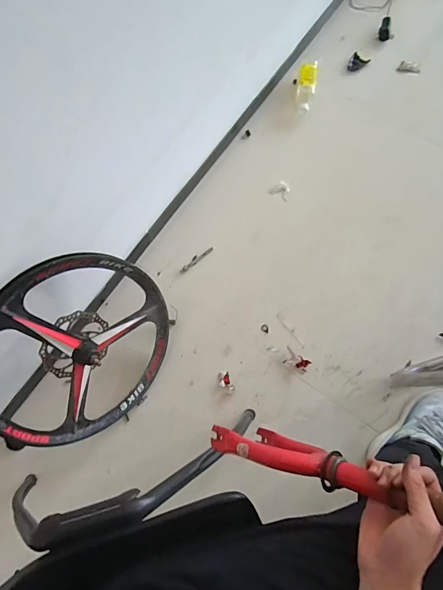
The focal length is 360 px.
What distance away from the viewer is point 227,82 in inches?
33.02

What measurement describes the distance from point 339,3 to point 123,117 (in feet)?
3.15

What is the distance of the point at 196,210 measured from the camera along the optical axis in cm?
101.3

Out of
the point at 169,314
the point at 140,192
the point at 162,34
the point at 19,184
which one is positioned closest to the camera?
the point at 19,184

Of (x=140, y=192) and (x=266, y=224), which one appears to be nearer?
(x=140, y=192)

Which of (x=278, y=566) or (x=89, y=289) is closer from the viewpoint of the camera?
(x=278, y=566)

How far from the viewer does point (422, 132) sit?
112.3cm

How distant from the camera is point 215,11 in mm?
684

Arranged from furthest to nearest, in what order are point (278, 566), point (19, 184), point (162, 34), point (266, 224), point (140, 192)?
point (266, 224) > point (140, 192) > point (162, 34) > point (19, 184) > point (278, 566)

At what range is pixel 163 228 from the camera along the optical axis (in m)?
1.00

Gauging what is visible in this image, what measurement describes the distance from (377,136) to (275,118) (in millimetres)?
337

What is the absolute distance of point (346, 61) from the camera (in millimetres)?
1117

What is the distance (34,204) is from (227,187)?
56.2cm

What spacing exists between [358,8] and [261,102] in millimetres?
471

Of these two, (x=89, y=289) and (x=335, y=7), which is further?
(x=335, y=7)

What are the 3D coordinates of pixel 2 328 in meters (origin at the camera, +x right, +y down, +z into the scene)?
(-0.376, 0.057, 0.620)

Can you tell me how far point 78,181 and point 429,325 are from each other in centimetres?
89.3

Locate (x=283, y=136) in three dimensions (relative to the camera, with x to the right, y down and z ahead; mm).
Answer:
(186, -477, 1084)

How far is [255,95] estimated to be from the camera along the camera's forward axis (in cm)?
102.8

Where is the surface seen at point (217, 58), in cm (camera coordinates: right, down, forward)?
(-0.9, -50.0, 76.1)

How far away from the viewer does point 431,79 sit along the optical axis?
3.667ft

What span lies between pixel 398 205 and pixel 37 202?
3.183ft

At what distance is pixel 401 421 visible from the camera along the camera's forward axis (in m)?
0.85
